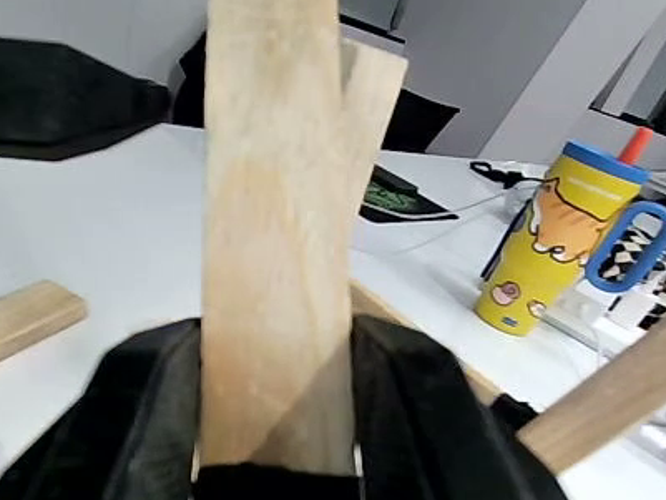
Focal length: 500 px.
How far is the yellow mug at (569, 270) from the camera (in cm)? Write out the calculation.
Actual size: about 18.8 cm
Endpoints: (533, 328), (635, 166)
Apparent size = sqrt((635 - 533)^2 + (328 - 166)^2) = 191 px
Distance from the camera = focal length * actual size / apparent size = 500 * 18.8 / 191 = 49.2 cm
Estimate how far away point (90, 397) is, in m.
0.067
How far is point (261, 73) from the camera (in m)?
0.098
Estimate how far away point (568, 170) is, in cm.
49.8
